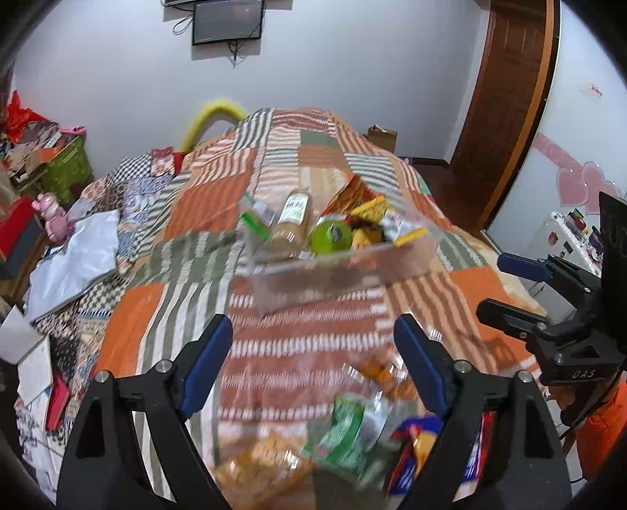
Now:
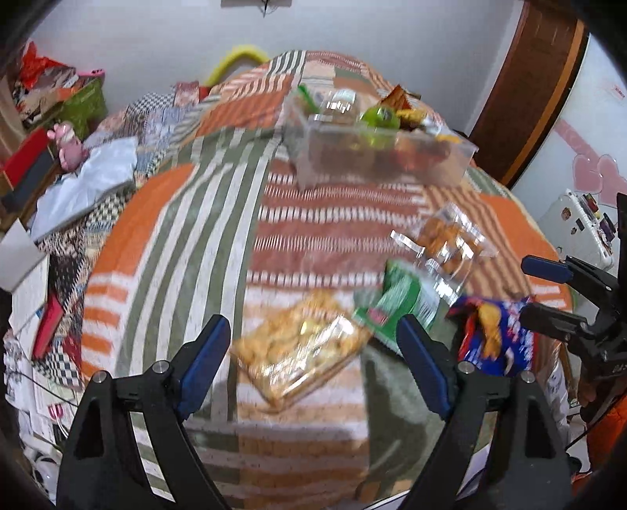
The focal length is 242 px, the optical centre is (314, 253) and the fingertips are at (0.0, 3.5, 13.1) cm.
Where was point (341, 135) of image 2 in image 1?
[288, 270]
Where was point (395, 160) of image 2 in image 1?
[353, 268]
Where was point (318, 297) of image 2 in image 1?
[271, 439]
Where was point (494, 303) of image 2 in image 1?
[433, 431]
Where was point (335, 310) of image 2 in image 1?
[284, 450]
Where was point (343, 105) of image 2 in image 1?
[287, 232]
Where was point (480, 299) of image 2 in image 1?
[417, 430]
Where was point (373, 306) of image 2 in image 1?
[317, 444]
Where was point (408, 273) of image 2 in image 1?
[351, 410]
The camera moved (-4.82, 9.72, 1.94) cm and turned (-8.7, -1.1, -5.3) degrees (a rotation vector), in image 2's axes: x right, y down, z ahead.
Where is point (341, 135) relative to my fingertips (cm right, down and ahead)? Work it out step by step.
Same point in image 1: (288, 270)
Lens distortion: too large to triangulate
Estimated depth ≈ 22.1 cm
Right of the camera ≈ 2.7 cm
Down from the camera ≈ -11.8 cm
From the fingertips = (right, down, depth) - fingertips = (2.7, -11.8, 22.1) - (0.0, 3.5, 13.1) = (2.7, -15.3, 9.0) cm
Between the fingers? no
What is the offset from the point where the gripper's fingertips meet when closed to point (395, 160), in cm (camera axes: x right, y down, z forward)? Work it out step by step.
Same point in image 1: (353, 268)
Lens distortion: too large to triangulate
Estimated depth ≈ 25.9 cm
Right of the camera ≈ 9.5 cm
Down from the camera ≈ -11.0 cm
From the fingertips = (right, down, depth) - fingertips = (9.5, -11.0, 25.9) - (0.0, 3.5, 13.1) = (9.5, -14.5, 12.8) cm
Between the fingers? no
